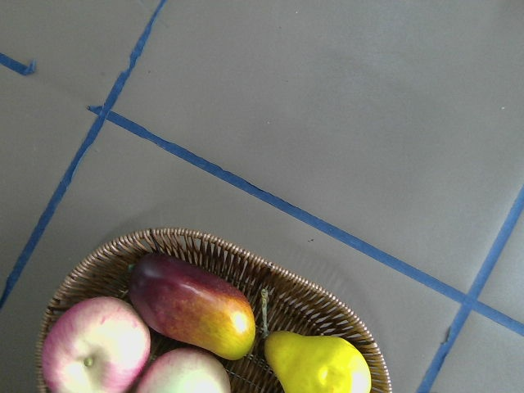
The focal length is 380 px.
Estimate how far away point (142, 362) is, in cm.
30.0
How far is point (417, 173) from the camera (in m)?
0.364
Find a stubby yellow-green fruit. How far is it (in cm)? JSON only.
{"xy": [308, 363], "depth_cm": 29.0}
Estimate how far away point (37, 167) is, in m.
0.381
